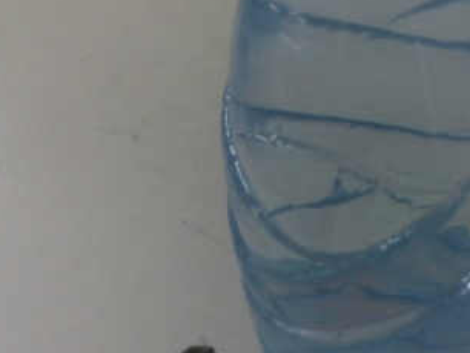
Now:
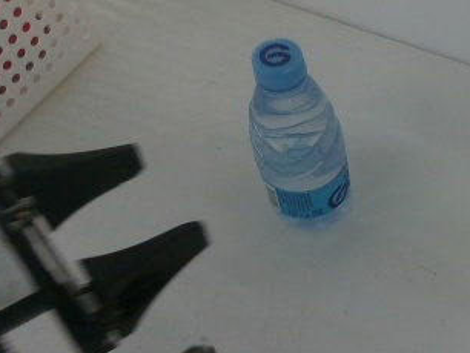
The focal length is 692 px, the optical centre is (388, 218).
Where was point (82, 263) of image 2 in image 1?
moved
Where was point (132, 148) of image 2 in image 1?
moved
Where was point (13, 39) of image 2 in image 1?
out of view
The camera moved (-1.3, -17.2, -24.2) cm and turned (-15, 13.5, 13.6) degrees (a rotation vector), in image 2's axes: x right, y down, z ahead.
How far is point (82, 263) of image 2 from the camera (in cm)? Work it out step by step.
Same point in image 1: it moved, so can't triangulate
Estimated depth: about 35.7 cm
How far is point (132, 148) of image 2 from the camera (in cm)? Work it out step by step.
Same point in image 1: it moved, so can't triangulate
Estimated depth: about 43.6 cm
